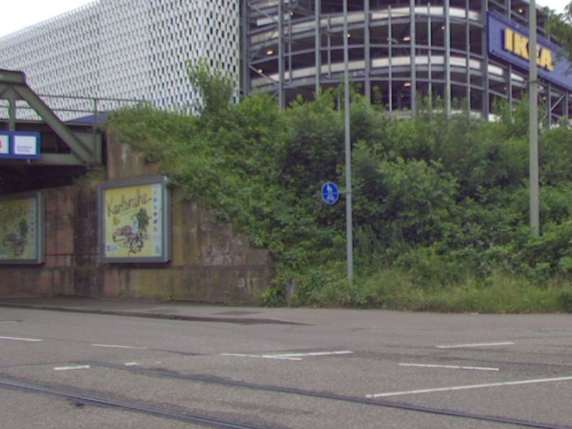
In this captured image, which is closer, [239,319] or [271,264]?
[239,319]

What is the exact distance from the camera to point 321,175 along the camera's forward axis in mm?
24341

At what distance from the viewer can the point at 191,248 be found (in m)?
24.3

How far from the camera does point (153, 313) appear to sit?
22666 mm

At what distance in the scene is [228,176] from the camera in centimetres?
2585

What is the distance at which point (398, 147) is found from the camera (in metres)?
26.7

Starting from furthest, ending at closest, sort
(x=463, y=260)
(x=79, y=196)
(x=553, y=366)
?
(x=79, y=196)
(x=463, y=260)
(x=553, y=366)

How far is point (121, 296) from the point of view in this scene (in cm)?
2678

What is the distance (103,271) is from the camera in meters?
27.8

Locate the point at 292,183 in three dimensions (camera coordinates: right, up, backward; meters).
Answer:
(0.27, 1.04, -24.93)

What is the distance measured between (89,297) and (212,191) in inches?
287

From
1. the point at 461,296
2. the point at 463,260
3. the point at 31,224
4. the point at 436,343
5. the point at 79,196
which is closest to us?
the point at 436,343

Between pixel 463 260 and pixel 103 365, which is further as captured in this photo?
pixel 463 260

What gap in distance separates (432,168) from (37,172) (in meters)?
15.1

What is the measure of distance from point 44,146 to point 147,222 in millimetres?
7483

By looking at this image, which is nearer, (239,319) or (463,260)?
(239,319)

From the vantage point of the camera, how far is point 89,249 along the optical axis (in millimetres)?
28604

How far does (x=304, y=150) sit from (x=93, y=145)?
9692 mm

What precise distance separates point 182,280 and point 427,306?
360 inches

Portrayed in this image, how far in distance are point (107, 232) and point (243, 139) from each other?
590 centimetres

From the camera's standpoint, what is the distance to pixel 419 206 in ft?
70.9

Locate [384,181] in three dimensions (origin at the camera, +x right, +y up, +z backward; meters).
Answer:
(3.22, 1.04, -23.31)

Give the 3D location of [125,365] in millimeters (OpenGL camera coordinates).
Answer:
(-2306, -2154, -10863)
